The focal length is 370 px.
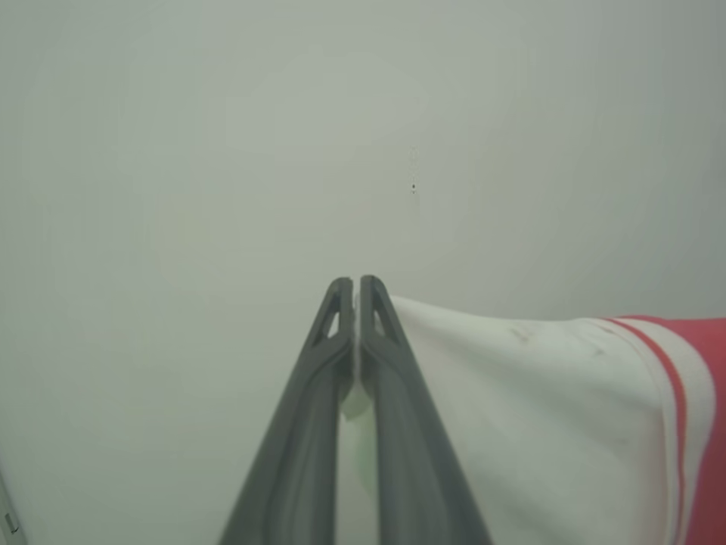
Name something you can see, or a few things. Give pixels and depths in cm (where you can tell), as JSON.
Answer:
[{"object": "shirt", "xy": [569, 424]}, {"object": "pale wall", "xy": [114, 151], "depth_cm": 56.6}]

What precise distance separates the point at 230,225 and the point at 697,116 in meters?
0.87

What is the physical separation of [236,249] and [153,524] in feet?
1.63

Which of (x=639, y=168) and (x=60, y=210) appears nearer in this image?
(x=60, y=210)

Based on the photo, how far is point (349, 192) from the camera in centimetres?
60.4

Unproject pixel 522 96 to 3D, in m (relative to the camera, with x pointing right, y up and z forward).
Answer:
(0.273, 0.304, 0.613)

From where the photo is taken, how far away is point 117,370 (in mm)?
599

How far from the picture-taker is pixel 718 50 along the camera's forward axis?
24.93 inches

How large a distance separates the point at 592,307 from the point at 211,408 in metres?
0.69

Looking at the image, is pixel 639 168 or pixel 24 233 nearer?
pixel 24 233

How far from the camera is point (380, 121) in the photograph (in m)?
0.60

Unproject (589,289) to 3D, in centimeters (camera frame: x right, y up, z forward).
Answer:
(40.7, -3.1, 65.0)

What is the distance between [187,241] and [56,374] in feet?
1.01

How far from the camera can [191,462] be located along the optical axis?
2.041ft

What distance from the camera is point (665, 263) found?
65.9 cm

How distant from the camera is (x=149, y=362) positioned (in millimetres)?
602

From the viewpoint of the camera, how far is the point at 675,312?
26.35 inches
